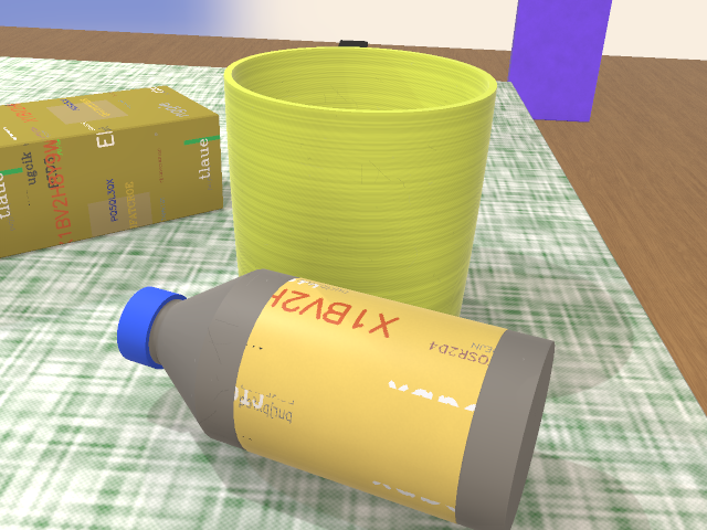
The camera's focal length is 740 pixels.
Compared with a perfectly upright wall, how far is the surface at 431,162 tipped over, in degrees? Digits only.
1
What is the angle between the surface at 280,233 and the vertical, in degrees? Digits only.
2
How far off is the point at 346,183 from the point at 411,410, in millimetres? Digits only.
99
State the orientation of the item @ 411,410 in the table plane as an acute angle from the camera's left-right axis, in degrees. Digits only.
24
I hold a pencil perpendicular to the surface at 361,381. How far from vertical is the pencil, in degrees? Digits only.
46
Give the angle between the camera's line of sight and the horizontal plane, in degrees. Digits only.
28
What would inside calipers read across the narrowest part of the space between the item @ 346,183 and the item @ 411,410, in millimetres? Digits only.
14
